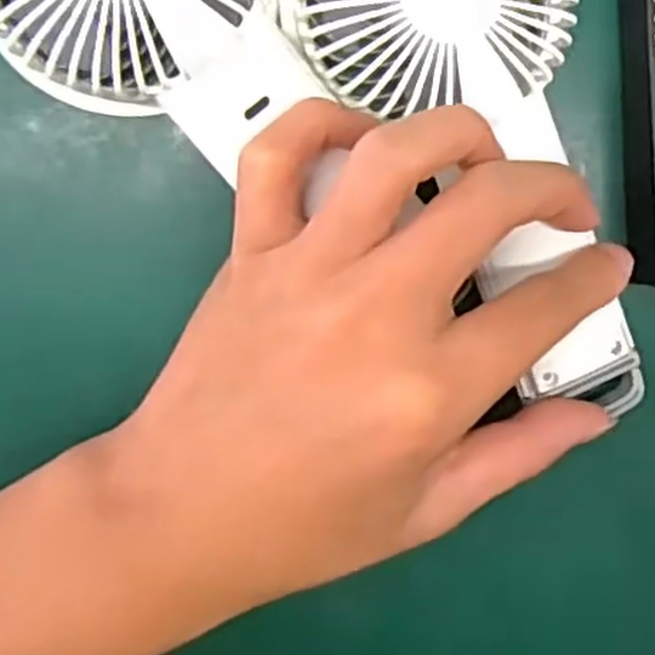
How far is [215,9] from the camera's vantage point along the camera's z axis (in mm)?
233

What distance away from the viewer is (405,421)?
8.31 inches

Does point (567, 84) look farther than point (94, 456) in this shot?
Yes

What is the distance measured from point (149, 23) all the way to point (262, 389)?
3.99 inches

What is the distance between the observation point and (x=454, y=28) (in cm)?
23.2

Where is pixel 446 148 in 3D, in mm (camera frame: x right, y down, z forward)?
(31, -46, 219)

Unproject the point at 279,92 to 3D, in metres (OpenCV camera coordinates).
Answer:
(-0.013, -0.067, 0.244)

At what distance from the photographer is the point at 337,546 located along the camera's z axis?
9.31 inches

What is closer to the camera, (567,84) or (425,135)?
(425,135)

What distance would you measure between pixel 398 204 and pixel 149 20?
0.08m

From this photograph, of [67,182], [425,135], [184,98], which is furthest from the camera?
[67,182]

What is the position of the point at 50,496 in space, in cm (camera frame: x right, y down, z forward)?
(-7.0, 4.1, 25.0)

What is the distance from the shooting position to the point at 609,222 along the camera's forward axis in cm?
28.4

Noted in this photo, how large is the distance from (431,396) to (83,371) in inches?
4.93

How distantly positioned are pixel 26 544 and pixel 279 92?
13.3 cm

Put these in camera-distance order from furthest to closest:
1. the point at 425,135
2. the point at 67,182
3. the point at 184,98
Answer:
the point at 67,182, the point at 184,98, the point at 425,135

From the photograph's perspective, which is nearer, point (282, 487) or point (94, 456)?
point (282, 487)

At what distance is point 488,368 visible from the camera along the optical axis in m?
0.22

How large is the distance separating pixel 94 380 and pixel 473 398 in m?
0.13

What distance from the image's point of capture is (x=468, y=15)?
9.10 inches

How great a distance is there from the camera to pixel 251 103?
24.3 cm

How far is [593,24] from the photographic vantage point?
27.7cm
